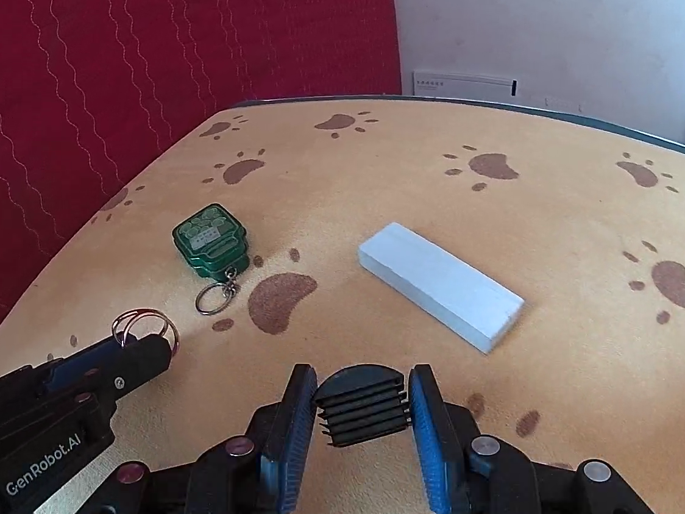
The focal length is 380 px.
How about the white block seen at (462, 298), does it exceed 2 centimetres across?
yes
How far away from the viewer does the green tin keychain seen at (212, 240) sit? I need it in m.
0.227
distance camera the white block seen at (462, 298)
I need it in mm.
177
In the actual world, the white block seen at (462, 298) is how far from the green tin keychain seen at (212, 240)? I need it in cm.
15.7
